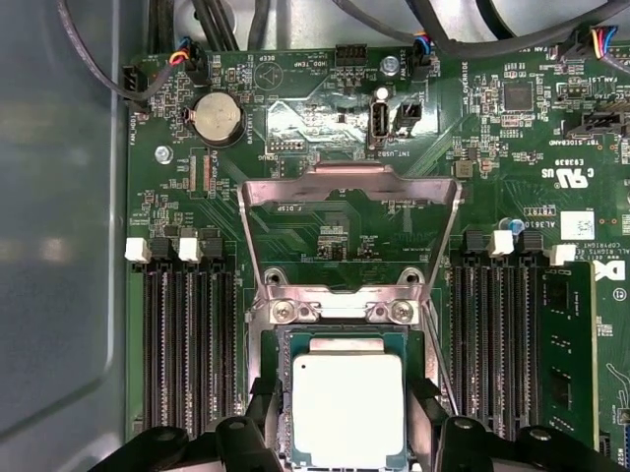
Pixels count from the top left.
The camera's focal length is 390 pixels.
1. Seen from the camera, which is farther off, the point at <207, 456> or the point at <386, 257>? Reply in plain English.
Out of the point at <207, 456> and the point at <386, 257>, the one further from the camera is the point at <386, 257>.
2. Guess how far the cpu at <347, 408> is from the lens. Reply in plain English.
Relative to the camera, the cpu at <347, 408> sits at a depth of 0.148 m.
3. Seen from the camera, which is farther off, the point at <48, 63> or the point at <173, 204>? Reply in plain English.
Comparing the point at <48, 63> with the point at <173, 204>, the object at greater depth is the point at <173, 204>.
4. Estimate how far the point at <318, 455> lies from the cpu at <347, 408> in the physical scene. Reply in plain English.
Taking depth into account, the cpu at <347, 408> and the point at <318, 455> are 0.022 m apart.
